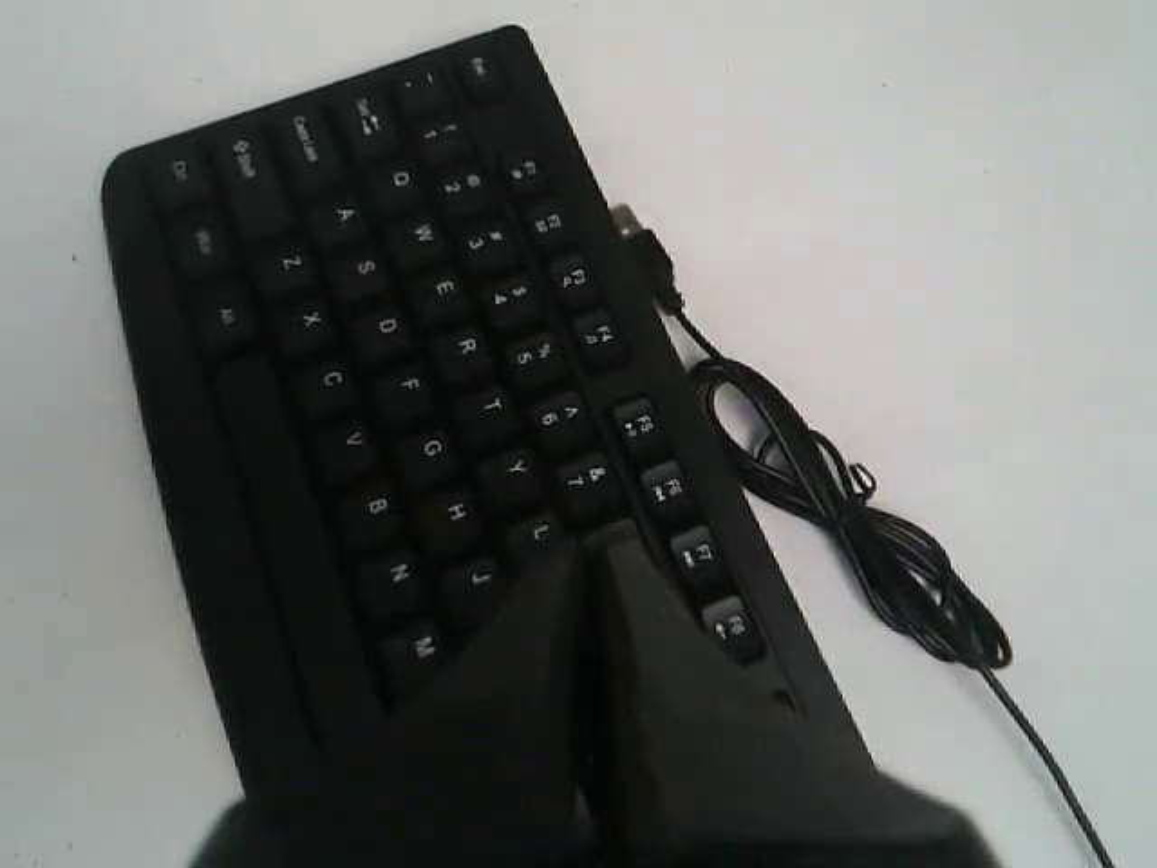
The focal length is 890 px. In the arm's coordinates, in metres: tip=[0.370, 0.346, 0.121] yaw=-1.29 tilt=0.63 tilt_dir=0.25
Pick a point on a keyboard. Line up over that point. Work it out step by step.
Keyboard: pixel (407, 371)
Spot straight below the gripper: (561, 646)
Offset right in the picture ~ -0.044 m
Offset up in the picture ~ 0.072 m
Picture right, in the arm's axes = (cos(yaw), sin(yaw)) = (cos(-1.29), sin(-1.29)) = (0.277, -0.961)
Picture up, in the arm's axes = (-sin(yaw), cos(yaw)) = (0.961, 0.277)
Move = offset right * picture right + offset up * picture up = -0.044 * (0.277, -0.961) + 0.072 * (0.961, 0.277) = (0.057, 0.062) m
New position = tip + move = (0.370, 0.346) + (0.057, 0.062) = (0.427, 0.408) m
Distance to move = sqrt(0.057**2 + 0.062**2) = 0.084 m
Lined up to begin with (within 0.02 m)? 0.084 >= 0.02, so no
